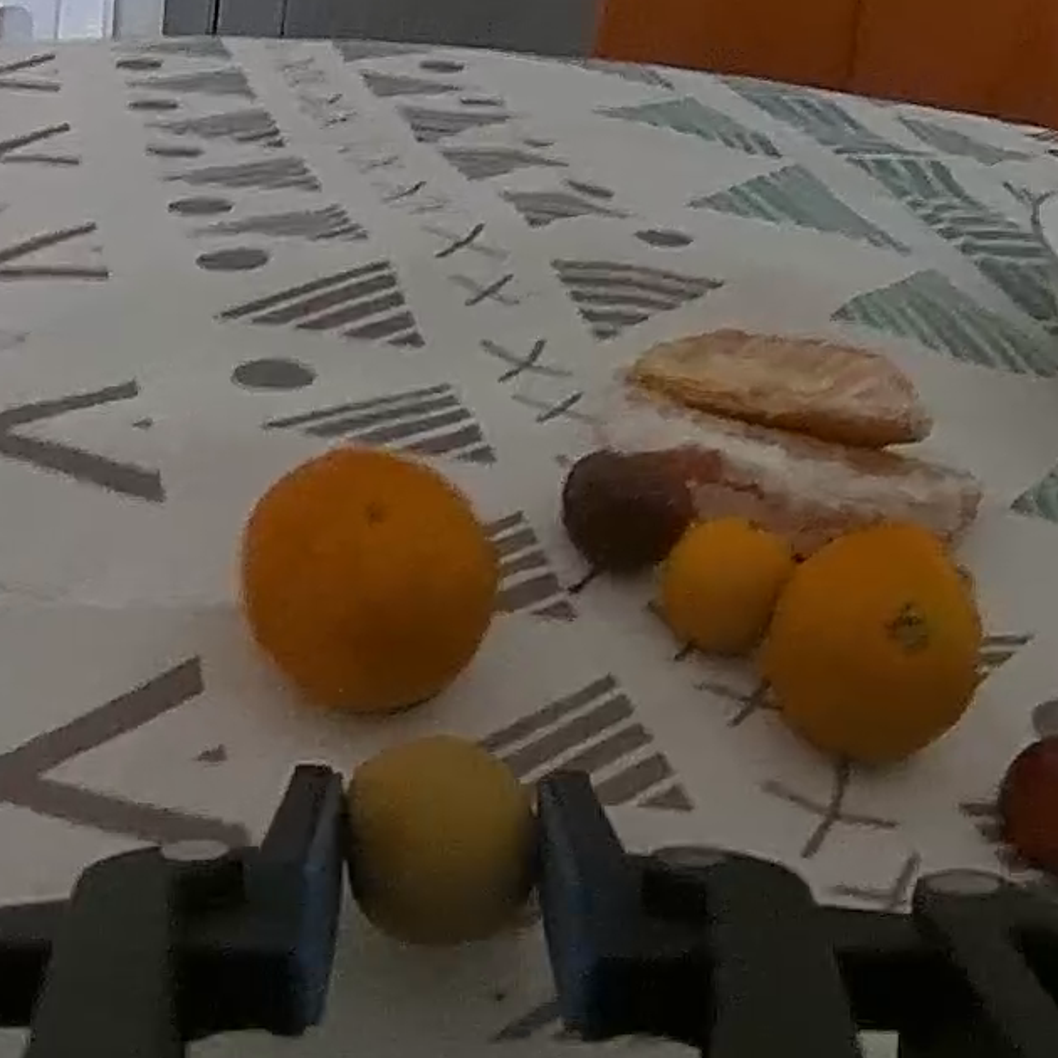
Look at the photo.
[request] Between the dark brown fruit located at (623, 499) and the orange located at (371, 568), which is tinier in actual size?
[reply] The dark brown fruit.
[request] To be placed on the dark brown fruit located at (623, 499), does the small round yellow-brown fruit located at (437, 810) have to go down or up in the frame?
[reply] Up.
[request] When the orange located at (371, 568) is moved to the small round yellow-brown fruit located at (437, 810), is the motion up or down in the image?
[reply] Down.
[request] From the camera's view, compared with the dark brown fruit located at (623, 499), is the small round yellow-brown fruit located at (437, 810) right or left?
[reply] Left.
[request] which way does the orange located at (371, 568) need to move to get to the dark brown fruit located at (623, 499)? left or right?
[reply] Right.
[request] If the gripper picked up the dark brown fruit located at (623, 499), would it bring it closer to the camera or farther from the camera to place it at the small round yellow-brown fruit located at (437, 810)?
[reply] Closer.
